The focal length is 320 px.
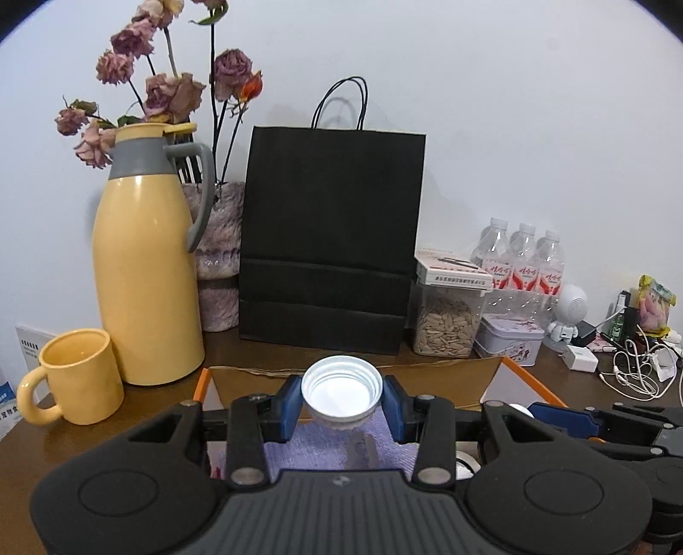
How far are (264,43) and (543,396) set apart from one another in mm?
685

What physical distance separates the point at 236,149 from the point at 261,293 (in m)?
0.267

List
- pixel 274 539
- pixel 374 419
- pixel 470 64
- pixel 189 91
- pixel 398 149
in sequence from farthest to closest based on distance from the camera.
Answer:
pixel 470 64
pixel 398 149
pixel 189 91
pixel 374 419
pixel 274 539

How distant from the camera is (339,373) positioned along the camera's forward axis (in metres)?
0.154

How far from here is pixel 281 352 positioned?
45.8cm

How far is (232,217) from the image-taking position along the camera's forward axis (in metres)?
0.439

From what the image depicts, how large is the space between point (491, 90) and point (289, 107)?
14.42 inches

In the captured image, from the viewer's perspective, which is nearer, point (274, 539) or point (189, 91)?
point (274, 539)

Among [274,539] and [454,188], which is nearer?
[274,539]

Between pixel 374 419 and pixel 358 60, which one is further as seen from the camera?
pixel 358 60

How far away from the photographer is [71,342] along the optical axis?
0.895 feet

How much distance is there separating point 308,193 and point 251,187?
84mm

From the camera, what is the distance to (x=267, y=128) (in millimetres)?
393

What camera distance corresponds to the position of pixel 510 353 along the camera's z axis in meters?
0.447

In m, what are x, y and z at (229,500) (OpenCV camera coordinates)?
(-0.022, 0.038, 0.051)

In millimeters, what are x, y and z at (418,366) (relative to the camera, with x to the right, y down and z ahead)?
(77, 59, 313)

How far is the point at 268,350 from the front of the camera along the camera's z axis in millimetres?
461

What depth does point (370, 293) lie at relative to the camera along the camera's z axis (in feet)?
1.485

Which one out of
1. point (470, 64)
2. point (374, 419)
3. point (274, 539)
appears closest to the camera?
point (274, 539)

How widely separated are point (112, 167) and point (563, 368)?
2.416ft

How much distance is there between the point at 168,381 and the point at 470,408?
14.55 inches

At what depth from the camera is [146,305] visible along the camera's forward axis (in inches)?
12.07

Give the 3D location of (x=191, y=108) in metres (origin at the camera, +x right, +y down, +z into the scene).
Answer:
(-0.199, -0.264, 0.322)
